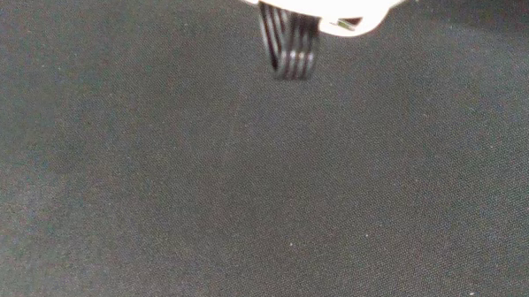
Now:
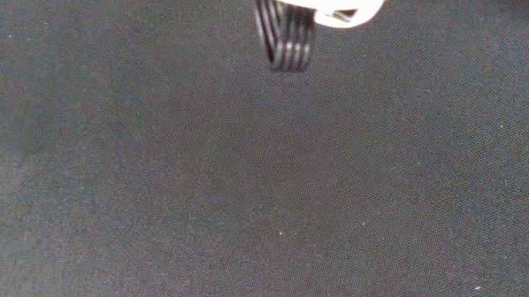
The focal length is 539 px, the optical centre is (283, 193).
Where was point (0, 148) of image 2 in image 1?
[33, 168]
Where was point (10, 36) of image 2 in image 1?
[42, 66]
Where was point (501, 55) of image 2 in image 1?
[489, 82]
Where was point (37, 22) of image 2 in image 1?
[68, 53]
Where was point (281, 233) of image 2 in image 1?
[291, 244]
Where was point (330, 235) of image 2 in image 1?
[336, 246]
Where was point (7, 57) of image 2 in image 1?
[40, 85]
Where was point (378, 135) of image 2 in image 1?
[379, 155]
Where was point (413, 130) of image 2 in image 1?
[411, 150]
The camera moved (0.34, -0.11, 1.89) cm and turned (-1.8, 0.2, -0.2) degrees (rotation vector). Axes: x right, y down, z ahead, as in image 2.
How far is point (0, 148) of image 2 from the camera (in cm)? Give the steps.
Match in image 1: (33, 168)
Lens distortion: small
With the camera's turn undone = (33, 168) rotated by (1.8, -0.2, 0.2) degrees = (30, 150)
Disparity in x = 30 - 0 = 30 px
Pixels from centre = 30 - 283 = -253 px
Depth = (focal length * move right - pixels from centre * move ahead) / disparity = (539 * 0.34 - (-253) * 1.89) / 30 = (183.26 - (-478.17)) / 30 = 661.43 / 30 = 22.0 cm
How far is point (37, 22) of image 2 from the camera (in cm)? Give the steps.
Match in image 1: (68, 53)
Lens distortion: small
With the camera's turn undone = (68, 53) rotated by (1.8, -0.2, 0.2) degrees = (64, 34)
Disparity in x = 64 - 37 = 27 px
Pixels from centre = 64 - 283 = -219 px
Depth = (focal length * move right - pixels from centre * move ahead) / disparity = (539 * 0.34 - (-219) * 1.89) / 27 = (183.26 - (-413.91)) / 27 = 597.17 / 27 = 22.1 cm
